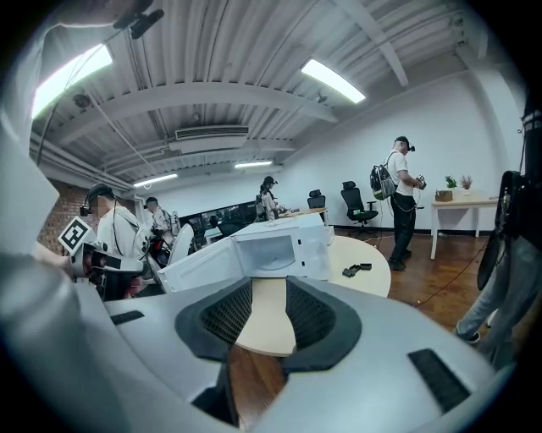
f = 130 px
Q1. in the picture how much farther away the spot at (276, 314) is than the spot at (232, 291)
Roughly is fine. Write numbers in words.
A1. Thirty centimetres

Q2. Tell me which of the spot at (290, 145) and the spot at (322, 211) sits nearer to the lens.
A2. The spot at (322, 211)

Q3. Could you estimate how far the spot at (331, 184) is from the camera? Roughly is fine. Write numbers in words.
A3. Three hundred twenty centimetres

Q4. Now find how far the spot at (232, 291) is from the spot at (331, 184). Roughly is fine. Write numbers in words.
A4. Three hundred sixty-five centimetres

Q5. Quick one: depth of the spot at (276, 145)? Roughly is fine. Write numbers in words.
A5. Three hundred sixty-six centimetres

Q6. quick q: the spot at (228, 295) under 10 centimetres from the cam? Return a boolean.
A6. True

